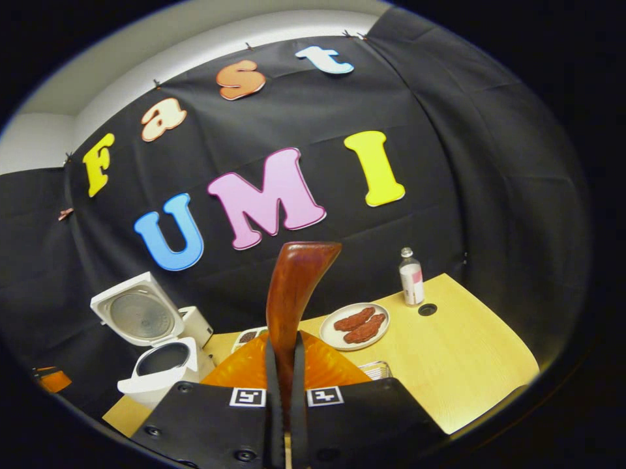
depth from camera for the point at x=283, y=86
[cm] Round it.
Answer: 63
For this image, is the camera closer to the point at x=154, y=125 or not, when compared with the point at x=405, y=319? Return a boolean.
Answer: false
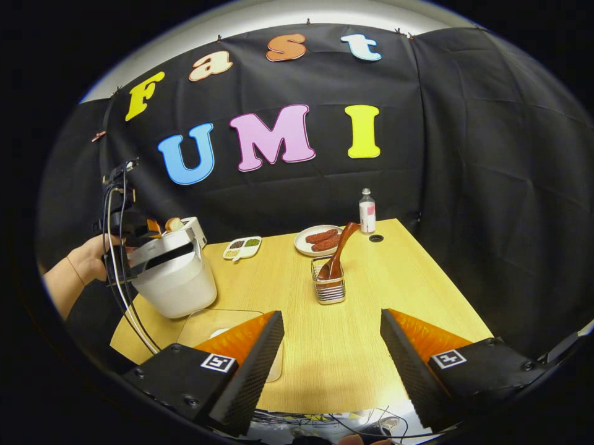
depth from camera for the point at x=224, y=115
[cm] Round it.
Answer: 76
For this image, is the camera closer to the point at x=286, y=287 or not, when compared with the point at x=209, y=172? Return a boolean.
Answer: true
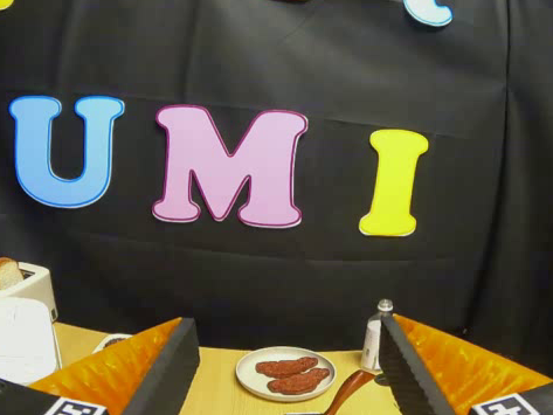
depth from camera for the point at x=310, y=124
[cm] Round it.
Answer: 89
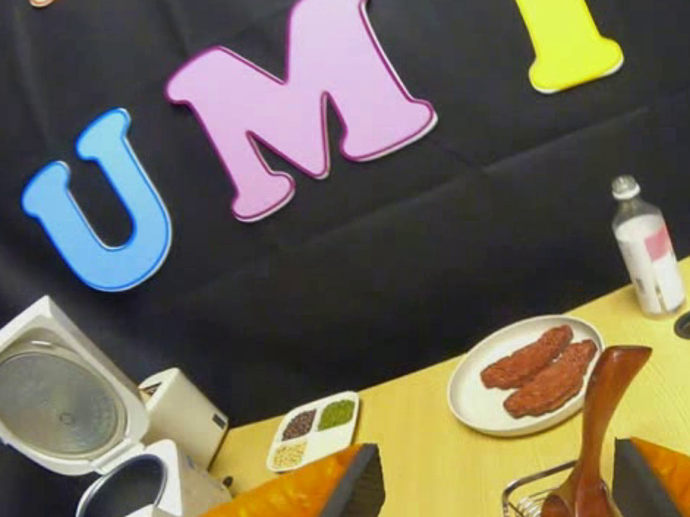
depth from camera for the point at x=529, y=237
[cm] Round it.
Answer: 69
